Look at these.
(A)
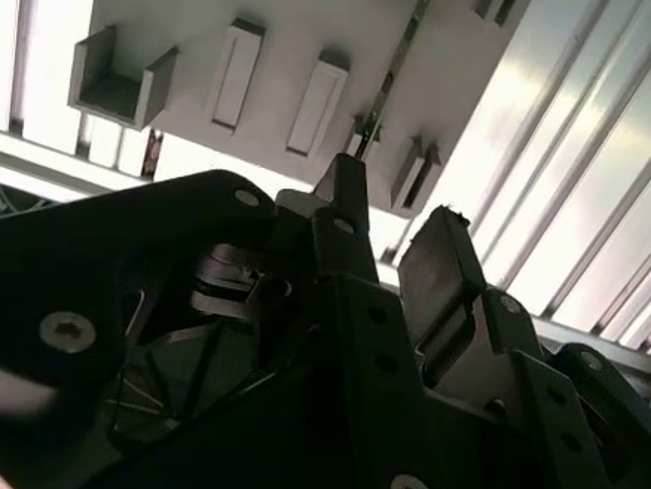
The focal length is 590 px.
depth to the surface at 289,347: 10 centimetres
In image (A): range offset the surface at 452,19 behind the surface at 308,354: 20 centimetres
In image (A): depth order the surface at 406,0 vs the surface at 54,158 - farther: the surface at 54,158
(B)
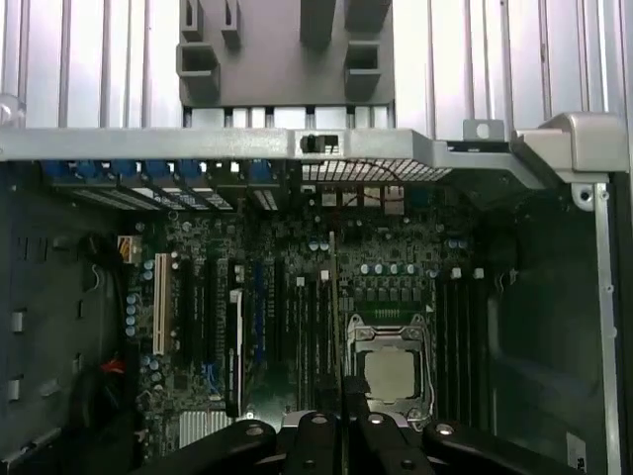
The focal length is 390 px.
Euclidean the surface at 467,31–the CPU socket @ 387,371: 34 centimetres
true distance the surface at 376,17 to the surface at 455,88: 10 centimetres
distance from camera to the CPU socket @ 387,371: 34 centimetres
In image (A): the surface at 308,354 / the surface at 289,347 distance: 1 centimetre
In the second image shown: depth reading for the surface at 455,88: 39 centimetres
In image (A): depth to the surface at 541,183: 35 centimetres
